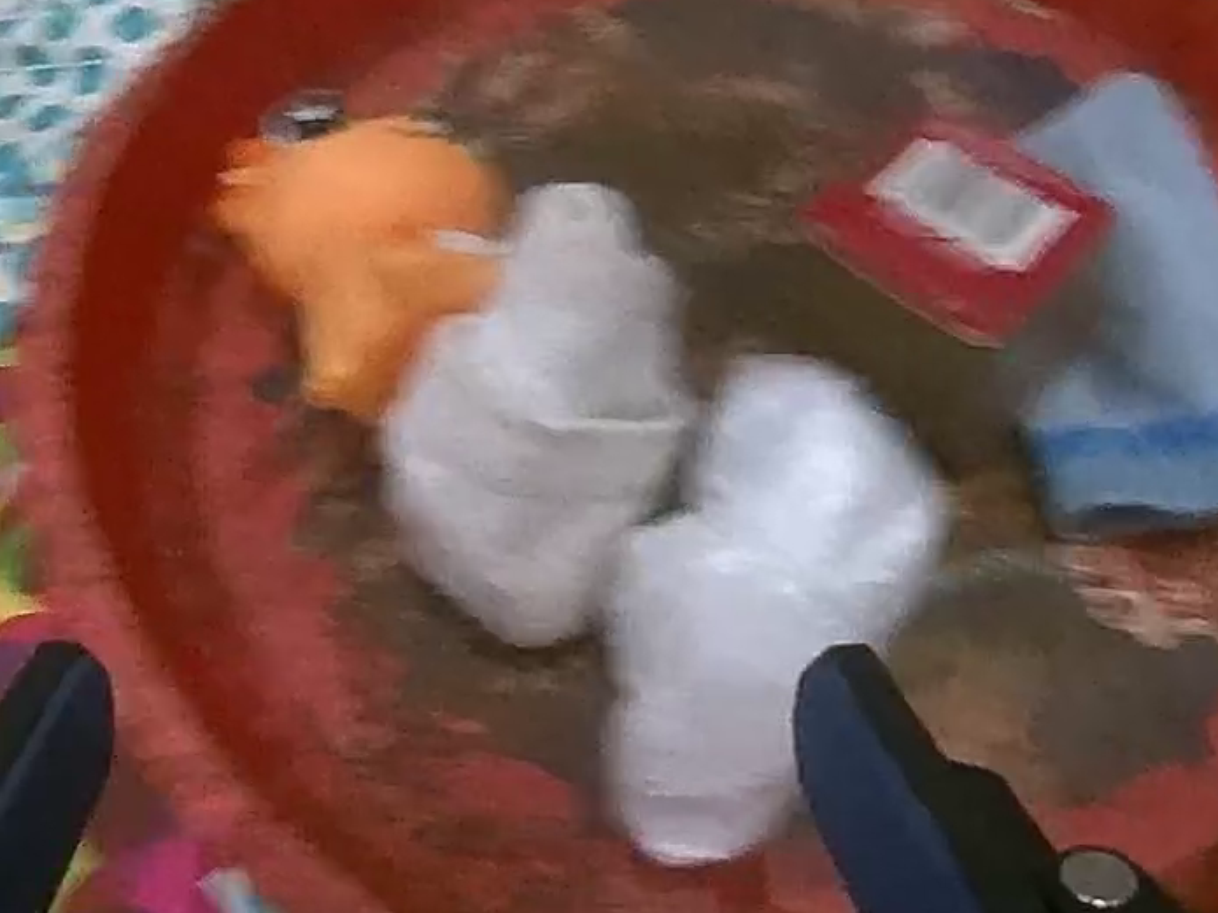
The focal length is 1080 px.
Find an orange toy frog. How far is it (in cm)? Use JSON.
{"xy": [333, 209], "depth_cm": 20.4}
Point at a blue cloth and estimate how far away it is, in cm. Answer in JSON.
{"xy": [1180, 414], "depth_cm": 17.6}
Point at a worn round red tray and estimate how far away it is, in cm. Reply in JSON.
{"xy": [703, 20], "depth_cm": 29.5}
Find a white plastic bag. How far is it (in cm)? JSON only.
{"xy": [810, 533], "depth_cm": 15.7}
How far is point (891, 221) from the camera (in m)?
0.182
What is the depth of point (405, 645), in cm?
19.2
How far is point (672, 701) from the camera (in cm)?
14.2
